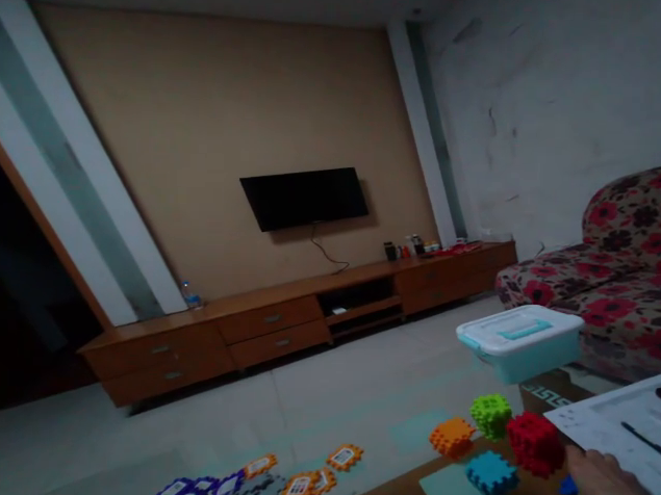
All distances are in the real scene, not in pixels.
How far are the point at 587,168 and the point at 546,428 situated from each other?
1.926 metres

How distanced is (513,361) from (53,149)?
2.272 m

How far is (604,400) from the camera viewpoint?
46.1cm

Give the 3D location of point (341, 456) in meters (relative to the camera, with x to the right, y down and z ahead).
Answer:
(0.017, 0.478, 0.537)

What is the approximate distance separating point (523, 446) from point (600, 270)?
4.016 feet

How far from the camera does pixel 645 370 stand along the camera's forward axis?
32.03 inches

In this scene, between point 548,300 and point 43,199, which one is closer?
point 548,300

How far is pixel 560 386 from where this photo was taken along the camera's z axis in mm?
628

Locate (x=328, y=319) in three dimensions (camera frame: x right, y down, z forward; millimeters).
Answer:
(-6, 580, 2024)

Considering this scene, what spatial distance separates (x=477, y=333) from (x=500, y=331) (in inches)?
2.03

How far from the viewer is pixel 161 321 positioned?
2.252m

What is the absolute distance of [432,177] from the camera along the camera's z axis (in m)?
2.615

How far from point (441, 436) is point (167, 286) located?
2.077m

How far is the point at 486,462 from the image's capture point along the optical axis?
0.388m

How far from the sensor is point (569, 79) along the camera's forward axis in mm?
1538

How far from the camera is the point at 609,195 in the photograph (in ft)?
4.442

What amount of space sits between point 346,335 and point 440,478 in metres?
1.686

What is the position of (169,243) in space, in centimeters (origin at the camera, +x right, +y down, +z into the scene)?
(-91.3, -2.1, 223.9)

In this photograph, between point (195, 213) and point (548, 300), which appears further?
point (195, 213)

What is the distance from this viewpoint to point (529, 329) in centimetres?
61.3
